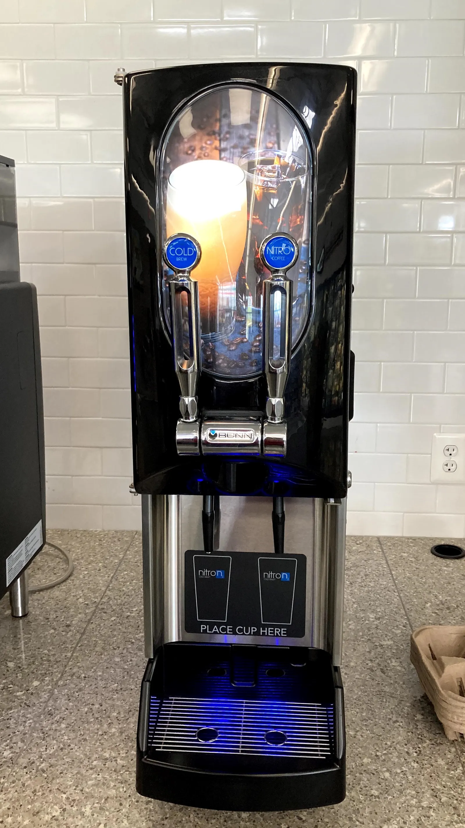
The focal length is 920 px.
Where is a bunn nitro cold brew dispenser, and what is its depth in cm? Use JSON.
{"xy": [239, 428], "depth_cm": 102.6}
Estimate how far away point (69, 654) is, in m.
1.39
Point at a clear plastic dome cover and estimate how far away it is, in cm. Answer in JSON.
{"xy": [235, 214], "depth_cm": 104.0}
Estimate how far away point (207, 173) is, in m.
1.03
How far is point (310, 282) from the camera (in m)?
1.05
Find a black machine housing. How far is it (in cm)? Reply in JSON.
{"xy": [279, 479], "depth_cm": 108.0}
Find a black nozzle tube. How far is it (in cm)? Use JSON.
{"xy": [278, 524], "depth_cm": 114.4}
